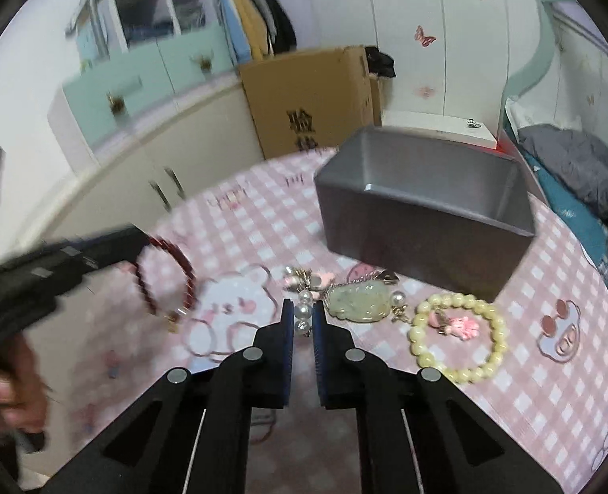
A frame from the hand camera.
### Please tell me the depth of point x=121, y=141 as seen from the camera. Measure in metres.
~0.545 metres

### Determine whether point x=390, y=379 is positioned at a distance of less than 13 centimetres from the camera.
yep

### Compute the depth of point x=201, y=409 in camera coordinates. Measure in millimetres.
~64 millimetres

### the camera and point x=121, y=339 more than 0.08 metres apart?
yep

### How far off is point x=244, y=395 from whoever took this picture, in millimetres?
~62 millimetres

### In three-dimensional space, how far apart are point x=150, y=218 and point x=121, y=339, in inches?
~21.9 inches

